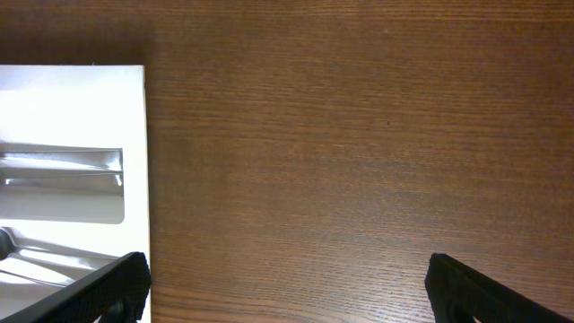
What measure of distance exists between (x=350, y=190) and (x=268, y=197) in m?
0.071

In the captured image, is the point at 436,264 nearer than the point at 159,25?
Yes

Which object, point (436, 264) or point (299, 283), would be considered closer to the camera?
point (436, 264)

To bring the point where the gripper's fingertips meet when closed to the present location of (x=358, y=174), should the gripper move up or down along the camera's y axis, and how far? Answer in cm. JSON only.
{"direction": "up", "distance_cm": 2.3}

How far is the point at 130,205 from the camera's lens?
0.692 ft

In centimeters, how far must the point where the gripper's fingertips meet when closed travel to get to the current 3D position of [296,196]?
15.9

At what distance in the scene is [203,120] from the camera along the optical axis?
0.837ft

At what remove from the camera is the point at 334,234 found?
0.252 metres

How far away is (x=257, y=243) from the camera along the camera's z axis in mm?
258

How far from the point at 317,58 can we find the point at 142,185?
17.0 centimetres

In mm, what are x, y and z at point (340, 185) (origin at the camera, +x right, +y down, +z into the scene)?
(48, 21, 249)

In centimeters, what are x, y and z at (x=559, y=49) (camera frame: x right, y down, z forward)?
(21.8, -8.8, 23.0)

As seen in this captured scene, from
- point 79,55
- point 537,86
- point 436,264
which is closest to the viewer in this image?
point 436,264

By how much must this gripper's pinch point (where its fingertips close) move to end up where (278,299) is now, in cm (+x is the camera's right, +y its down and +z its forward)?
(-0.5, 9.0, 16.5)

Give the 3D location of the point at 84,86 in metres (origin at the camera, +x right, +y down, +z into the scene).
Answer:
(-0.145, -0.053, 0.209)

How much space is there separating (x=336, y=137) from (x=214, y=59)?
125mm

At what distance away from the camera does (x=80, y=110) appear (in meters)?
0.258

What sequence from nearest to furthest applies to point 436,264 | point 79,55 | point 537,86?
point 436,264 → point 537,86 → point 79,55

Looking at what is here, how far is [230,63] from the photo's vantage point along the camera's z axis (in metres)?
0.250

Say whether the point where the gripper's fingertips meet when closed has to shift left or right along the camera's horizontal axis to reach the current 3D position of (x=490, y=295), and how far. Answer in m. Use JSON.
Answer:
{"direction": "right", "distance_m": 0.047}

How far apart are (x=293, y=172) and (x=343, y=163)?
0.143 ft

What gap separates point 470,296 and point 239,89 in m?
0.220

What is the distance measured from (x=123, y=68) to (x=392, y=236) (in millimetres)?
248

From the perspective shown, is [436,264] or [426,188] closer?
[436,264]

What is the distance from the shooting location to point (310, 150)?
0.819ft

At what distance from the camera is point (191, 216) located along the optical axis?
261mm

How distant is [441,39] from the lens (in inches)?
9.29
